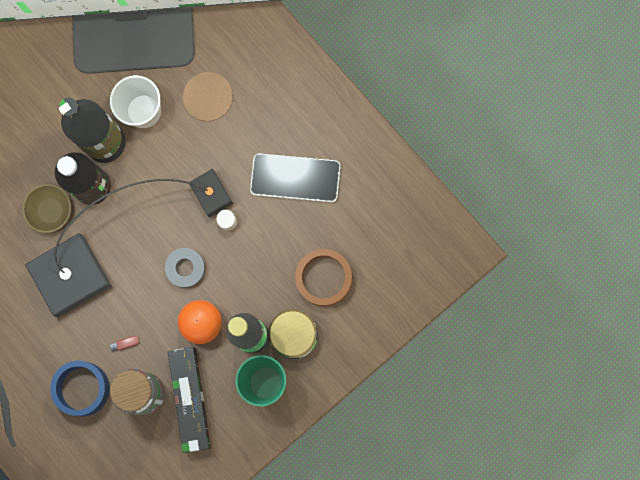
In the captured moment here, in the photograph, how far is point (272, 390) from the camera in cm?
278.1

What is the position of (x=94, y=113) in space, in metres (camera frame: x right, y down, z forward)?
(-0.377, -0.211, 2.649)

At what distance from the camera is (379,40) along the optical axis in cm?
371.7

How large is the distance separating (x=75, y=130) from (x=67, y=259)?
266mm

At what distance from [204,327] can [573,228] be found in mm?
1198

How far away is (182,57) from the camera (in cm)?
286.3

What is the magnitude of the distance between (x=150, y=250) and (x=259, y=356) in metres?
0.30

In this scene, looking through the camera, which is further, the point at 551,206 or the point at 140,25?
the point at 551,206

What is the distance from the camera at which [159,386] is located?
2.74 m

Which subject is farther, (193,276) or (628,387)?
(628,387)

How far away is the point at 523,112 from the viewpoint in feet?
12.05

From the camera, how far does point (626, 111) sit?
12.003 feet

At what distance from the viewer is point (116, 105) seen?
2.80 meters

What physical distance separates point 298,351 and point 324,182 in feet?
1.00

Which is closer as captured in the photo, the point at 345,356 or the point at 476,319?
the point at 345,356

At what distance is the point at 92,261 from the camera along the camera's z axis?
9.151 ft

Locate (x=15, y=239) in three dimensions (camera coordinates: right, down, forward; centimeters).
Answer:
(-54.7, -0.1, 284.9)
